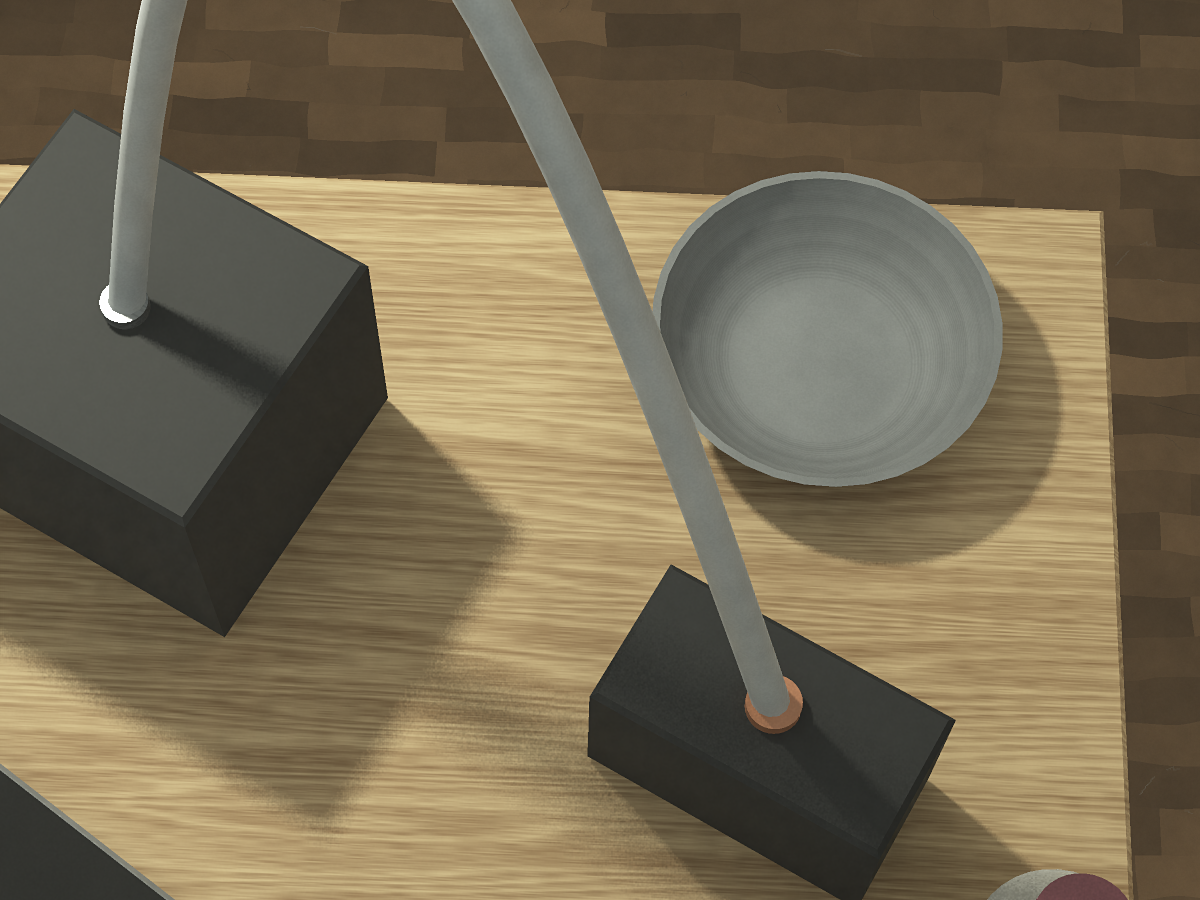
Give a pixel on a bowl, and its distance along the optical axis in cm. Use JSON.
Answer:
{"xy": [829, 328], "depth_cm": 94.5}

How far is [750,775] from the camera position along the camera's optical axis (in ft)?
2.65

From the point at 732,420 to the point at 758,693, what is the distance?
0.497 ft

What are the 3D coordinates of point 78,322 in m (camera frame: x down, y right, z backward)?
(-0.041, -0.169, -0.826)

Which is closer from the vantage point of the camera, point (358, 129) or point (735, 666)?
point (735, 666)

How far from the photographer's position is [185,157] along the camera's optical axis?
5.913 feet

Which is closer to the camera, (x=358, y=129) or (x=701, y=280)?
(x=701, y=280)

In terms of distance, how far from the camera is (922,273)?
3.091 ft

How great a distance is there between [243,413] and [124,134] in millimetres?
103

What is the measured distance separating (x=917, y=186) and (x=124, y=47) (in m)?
0.58

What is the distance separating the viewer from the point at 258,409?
0.81 m

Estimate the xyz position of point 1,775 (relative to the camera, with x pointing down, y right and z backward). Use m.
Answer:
(0.111, -0.204, -0.868)

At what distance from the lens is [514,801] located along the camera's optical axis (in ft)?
2.87

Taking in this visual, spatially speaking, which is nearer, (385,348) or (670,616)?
(670,616)

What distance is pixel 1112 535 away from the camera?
0.92 meters

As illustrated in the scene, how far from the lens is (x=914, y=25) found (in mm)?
1855

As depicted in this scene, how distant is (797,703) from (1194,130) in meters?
1.12

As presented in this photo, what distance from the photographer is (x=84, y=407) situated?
81.4cm
